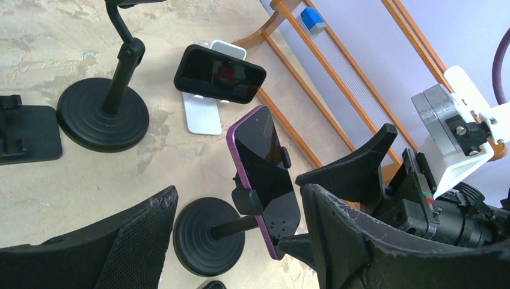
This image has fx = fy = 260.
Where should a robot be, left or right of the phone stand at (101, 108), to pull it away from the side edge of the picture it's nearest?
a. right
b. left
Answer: a
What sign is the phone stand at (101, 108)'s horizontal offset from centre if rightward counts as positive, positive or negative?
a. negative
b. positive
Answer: a
